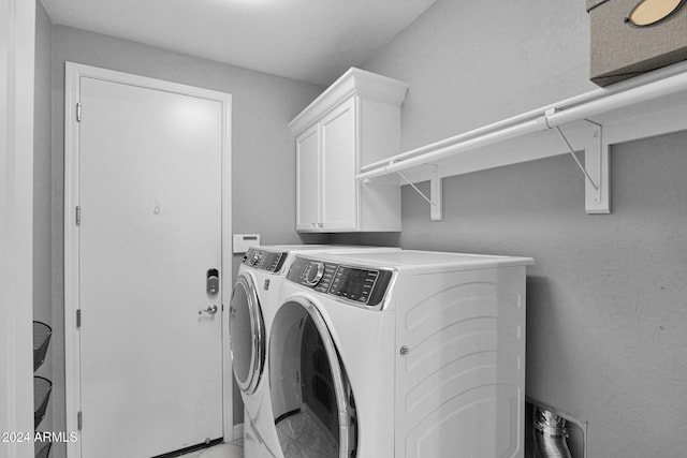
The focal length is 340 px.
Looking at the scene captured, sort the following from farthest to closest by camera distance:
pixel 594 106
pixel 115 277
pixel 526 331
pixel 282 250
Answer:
pixel 115 277 → pixel 282 250 → pixel 526 331 → pixel 594 106

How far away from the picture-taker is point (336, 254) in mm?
1335

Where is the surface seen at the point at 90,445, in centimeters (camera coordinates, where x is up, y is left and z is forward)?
(-126, 147, 198)

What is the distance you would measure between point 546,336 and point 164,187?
2207 millimetres

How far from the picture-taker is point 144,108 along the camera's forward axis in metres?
2.13

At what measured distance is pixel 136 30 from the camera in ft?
6.59

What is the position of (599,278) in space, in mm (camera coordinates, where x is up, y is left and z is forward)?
(-157, -816, 1084)

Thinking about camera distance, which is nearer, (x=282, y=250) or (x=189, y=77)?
(x=282, y=250)

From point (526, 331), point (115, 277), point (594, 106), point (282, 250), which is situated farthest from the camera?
point (115, 277)

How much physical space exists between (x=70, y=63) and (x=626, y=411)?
2.99 metres

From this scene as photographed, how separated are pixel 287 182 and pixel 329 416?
6.14 ft

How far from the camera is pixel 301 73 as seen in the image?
2.55 m

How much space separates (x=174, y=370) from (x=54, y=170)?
54.6 inches

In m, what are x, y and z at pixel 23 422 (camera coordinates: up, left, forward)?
(-0.33, 0.54, 0.58)

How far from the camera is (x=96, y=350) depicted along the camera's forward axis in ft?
6.55

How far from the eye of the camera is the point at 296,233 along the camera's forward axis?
8.79 feet

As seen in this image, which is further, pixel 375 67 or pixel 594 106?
pixel 375 67

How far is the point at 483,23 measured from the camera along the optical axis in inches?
58.2

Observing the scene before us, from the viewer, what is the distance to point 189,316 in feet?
7.34

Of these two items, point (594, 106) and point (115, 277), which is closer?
point (594, 106)

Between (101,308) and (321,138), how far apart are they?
1.69 metres

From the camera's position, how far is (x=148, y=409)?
212 centimetres

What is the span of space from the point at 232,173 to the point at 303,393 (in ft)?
5.45
